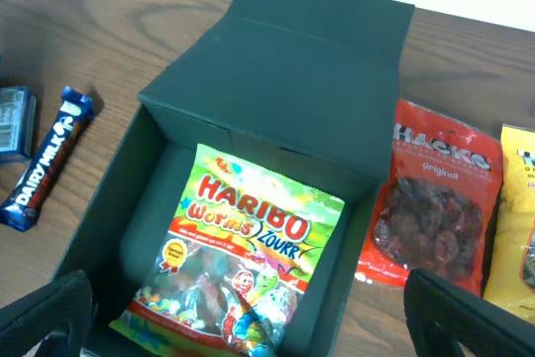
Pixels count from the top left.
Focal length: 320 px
- Which way should a virtual pan shift the view, left or right, so that the yellow packet at (524, 288) drifts toward the centre?
- Right
- Wedging a spacer between the dark blue packet at (18, 213) and the yellow packet at (524, 288), should it be placed just right or left of the dark blue packet at (18, 213) in the image?
- Right
- Would the horizontal pixel coordinate of the centre be larger than that of the dark blue packet at (18, 213)?
- Yes
